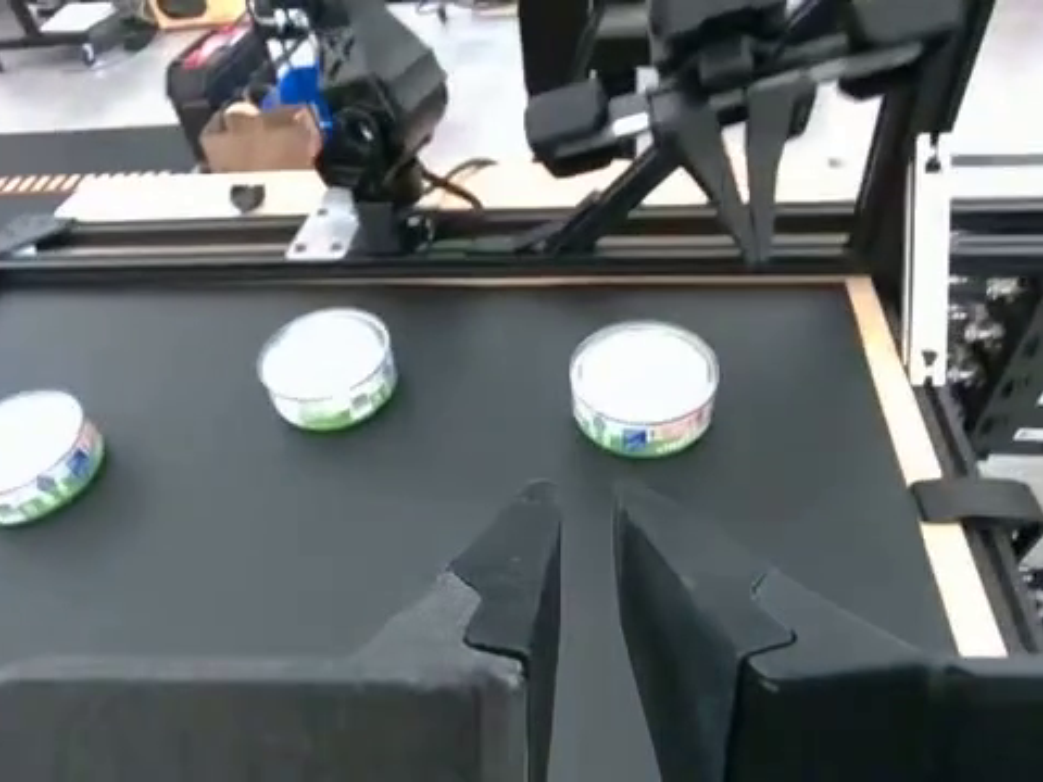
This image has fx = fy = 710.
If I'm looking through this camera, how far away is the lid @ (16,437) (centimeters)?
42.7 cm
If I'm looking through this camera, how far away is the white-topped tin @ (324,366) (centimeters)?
44.4 cm
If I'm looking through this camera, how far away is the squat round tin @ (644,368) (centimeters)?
41.6 cm
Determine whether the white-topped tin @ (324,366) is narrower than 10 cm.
Yes
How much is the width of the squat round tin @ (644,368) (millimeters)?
81 mm
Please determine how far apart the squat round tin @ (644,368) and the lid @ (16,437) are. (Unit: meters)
0.384 m
